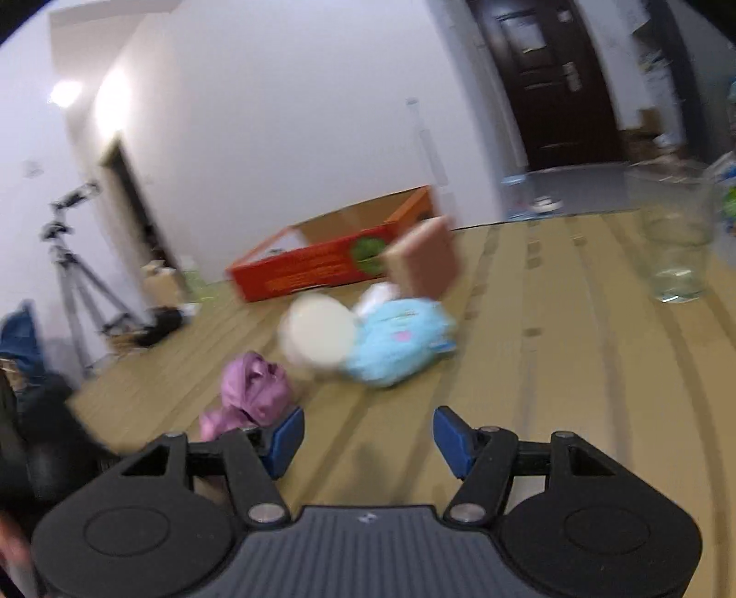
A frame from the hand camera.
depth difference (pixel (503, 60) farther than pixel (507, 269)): 2.16 m.
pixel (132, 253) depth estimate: 3.26 m.
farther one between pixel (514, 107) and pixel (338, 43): Pixel (514, 107).
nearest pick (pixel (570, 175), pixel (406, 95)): Pixel (406, 95).
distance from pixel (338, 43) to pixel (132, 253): 3.34 m.
